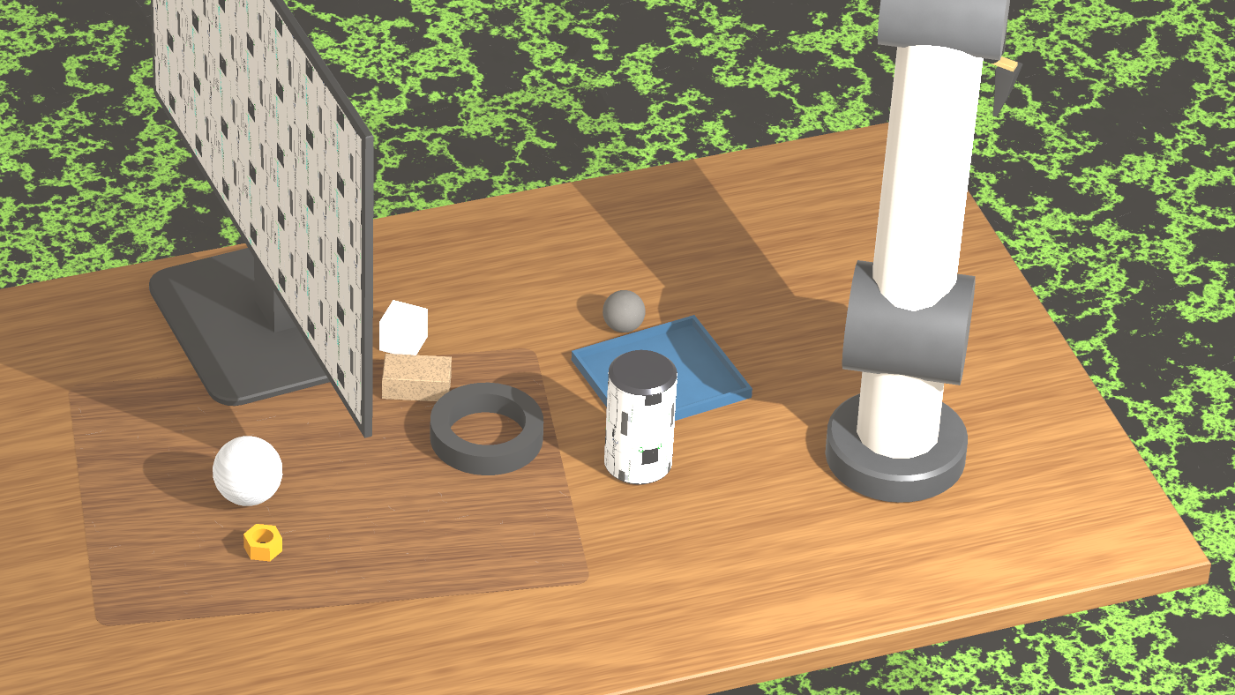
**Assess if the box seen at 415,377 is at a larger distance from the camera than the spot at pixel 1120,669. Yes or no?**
No

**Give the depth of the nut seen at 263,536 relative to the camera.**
Around 4.38 m.

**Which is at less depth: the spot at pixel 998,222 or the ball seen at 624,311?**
The ball seen at 624,311 is in front.

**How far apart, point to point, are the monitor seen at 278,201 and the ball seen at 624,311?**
Around 0.39 m.

